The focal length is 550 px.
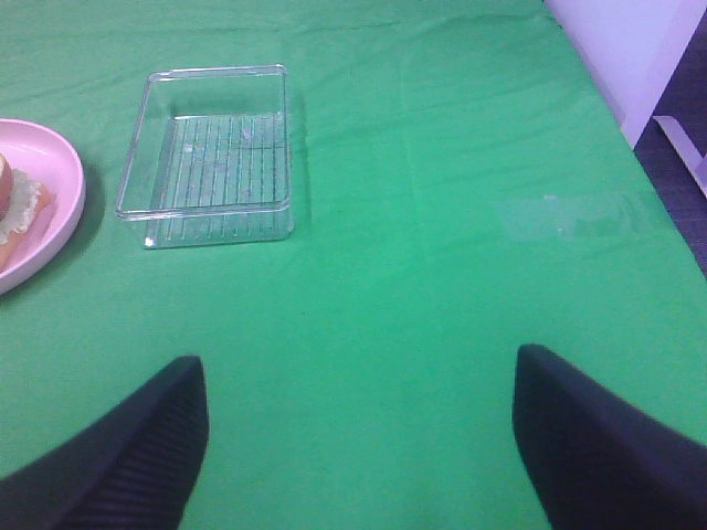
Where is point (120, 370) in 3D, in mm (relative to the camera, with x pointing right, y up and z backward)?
(-162, -87, -387)

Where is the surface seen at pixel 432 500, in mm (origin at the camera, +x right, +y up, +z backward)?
(47, -153, -333)

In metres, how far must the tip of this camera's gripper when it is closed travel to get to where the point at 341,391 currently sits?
0.266

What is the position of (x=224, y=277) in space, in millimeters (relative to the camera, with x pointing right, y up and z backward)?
(-102, -26, -438)

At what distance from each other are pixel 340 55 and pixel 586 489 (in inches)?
23.99

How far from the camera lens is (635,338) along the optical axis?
15.91 inches

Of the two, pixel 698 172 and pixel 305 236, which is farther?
pixel 698 172

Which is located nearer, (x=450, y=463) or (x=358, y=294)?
(x=450, y=463)

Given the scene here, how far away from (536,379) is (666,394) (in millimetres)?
331

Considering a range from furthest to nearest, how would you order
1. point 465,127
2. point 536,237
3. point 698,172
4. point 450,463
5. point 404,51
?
1. point 698,172
2. point 404,51
3. point 465,127
4. point 536,237
5. point 450,463

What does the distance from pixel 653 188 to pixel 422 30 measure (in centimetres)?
32.9

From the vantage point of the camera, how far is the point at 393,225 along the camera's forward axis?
47.3 cm

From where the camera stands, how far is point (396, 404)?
371 millimetres

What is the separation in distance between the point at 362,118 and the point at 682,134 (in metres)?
1.395

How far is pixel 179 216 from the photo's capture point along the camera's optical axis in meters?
0.436

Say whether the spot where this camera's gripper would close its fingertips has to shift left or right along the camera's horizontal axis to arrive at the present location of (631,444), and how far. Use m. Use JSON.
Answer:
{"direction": "right", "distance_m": 0.039}

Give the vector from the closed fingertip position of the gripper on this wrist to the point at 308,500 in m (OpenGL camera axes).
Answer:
(-0.027, -0.122, -0.213)

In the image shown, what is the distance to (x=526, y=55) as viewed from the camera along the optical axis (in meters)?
0.639

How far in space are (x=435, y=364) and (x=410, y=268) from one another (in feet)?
0.282

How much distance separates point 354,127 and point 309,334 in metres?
0.241

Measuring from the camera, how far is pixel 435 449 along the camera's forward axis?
352 mm

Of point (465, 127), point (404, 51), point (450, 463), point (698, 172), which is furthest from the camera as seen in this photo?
point (698, 172)

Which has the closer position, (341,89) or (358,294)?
(358,294)

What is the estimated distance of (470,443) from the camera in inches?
13.99

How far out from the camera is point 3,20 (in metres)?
0.684

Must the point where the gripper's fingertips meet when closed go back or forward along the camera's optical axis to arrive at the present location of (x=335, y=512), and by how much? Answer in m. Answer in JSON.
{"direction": "forward", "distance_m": 0.209}

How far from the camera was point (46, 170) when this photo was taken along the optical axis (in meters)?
0.503
